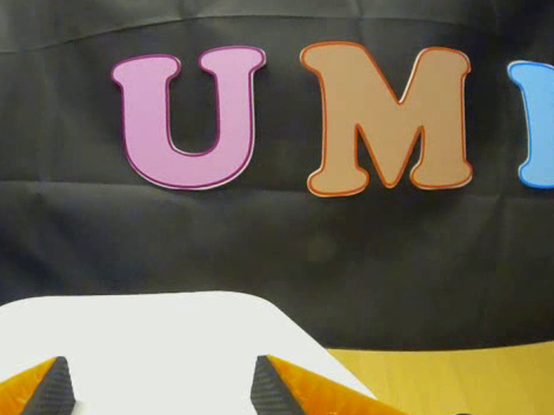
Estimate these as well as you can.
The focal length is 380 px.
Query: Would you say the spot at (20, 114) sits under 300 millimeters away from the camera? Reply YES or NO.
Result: NO.
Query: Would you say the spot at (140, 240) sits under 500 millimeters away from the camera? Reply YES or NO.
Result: NO.
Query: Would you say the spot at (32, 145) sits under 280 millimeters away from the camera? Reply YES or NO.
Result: NO.
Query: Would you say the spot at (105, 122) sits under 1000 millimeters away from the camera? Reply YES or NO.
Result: YES.
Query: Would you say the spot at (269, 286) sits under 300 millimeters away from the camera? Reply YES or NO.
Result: NO.
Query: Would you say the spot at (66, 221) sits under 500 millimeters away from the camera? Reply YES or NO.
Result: NO.
